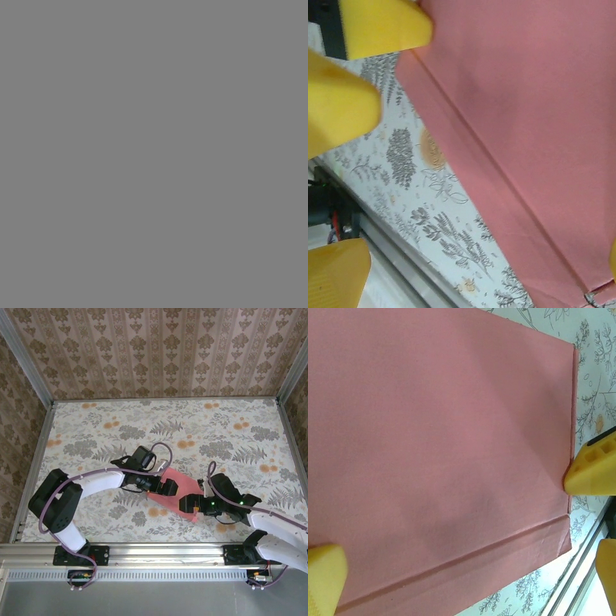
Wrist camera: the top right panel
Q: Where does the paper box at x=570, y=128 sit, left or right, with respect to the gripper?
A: Going by the photo, right.
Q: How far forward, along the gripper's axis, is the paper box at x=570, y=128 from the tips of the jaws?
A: 2.6 centimetres from the fingertips.
